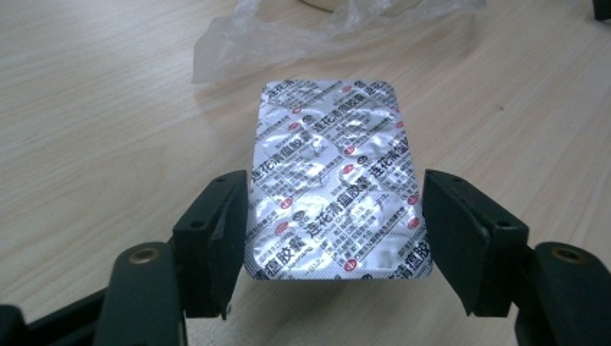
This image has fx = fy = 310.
From the lens, point x=473, y=203 is about 7.6 centimeters away.
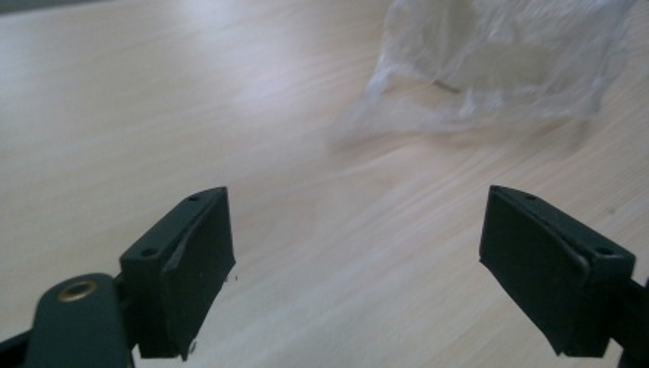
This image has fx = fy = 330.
From the lens, point x=340, y=313 is about 17.2 centimeters away.
